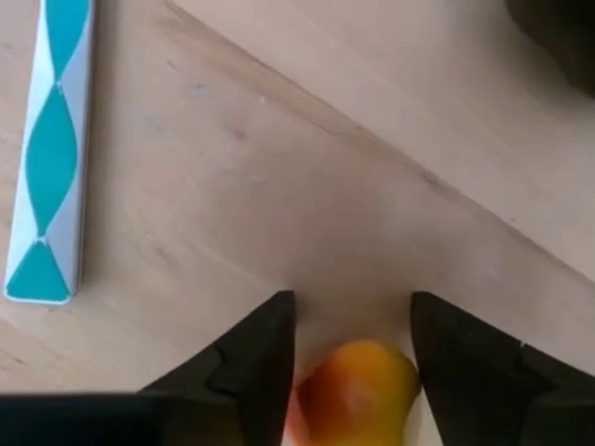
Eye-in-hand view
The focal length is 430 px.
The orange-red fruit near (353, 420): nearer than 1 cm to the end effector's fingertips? No
